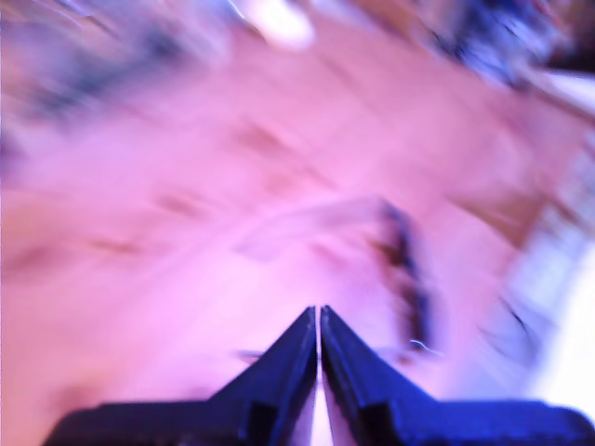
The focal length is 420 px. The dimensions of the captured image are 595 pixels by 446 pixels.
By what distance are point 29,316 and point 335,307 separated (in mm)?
230

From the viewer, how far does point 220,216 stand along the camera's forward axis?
0.385 metres

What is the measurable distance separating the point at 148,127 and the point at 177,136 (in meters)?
0.032

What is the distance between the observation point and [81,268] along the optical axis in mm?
339

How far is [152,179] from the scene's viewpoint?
0.400 m

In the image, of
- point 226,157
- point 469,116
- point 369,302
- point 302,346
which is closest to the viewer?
point 302,346

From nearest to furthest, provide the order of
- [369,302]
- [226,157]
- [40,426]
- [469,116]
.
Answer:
1. [40,426]
2. [369,302]
3. [226,157]
4. [469,116]

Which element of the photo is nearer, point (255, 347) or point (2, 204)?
point (255, 347)

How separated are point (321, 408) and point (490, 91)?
461 mm

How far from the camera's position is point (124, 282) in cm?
33.5

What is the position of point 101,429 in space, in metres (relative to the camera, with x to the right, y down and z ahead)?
(-0.026, 0.026, 0.055)

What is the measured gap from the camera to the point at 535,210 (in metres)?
0.434

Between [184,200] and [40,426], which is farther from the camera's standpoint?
[184,200]

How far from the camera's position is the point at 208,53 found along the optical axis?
0.533 meters

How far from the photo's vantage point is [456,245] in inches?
15.57

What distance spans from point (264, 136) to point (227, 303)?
201 mm

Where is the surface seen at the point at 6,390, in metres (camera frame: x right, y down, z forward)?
(-0.198, 0.108, 0.279)

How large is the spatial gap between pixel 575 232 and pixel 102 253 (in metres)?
0.438

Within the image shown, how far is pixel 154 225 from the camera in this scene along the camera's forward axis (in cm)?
37.0

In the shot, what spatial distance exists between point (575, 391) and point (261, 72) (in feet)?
1.500

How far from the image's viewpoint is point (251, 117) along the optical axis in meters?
0.470

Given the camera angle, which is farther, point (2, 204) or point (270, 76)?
point (270, 76)

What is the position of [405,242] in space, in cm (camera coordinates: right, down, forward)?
(9.5, 1.3, 39.2)
